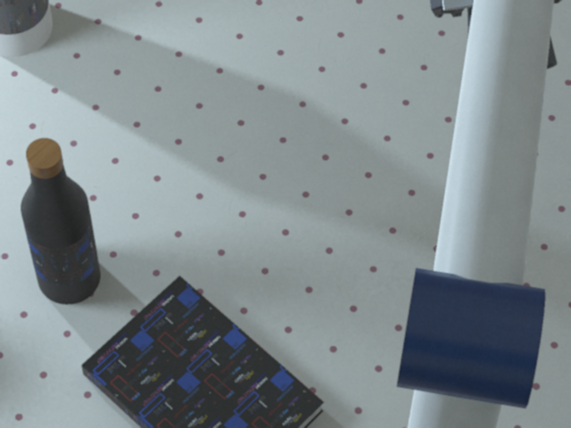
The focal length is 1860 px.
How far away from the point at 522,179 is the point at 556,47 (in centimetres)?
76.7

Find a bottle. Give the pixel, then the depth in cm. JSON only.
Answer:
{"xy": [59, 227], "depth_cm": 162.0}

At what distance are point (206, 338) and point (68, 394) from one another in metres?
0.136

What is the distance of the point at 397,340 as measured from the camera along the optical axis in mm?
1733

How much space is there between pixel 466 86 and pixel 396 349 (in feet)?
1.837

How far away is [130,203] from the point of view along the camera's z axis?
1799 mm

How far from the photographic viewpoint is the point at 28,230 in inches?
64.44

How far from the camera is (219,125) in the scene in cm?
184.2

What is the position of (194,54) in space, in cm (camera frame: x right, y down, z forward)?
(-9.3, -16.1, 188.2)

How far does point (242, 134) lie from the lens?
183.8 cm

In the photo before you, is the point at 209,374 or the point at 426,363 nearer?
the point at 426,363

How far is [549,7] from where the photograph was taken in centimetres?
126.1

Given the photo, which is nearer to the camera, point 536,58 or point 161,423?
point 536,58

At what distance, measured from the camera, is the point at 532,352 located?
1054mm

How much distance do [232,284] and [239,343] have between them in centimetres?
7.4

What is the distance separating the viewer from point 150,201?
1.800 metres

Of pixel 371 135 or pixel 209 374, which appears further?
pixel 371 135

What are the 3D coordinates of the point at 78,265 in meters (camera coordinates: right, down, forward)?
(-0.187, 0.047, 1.686)
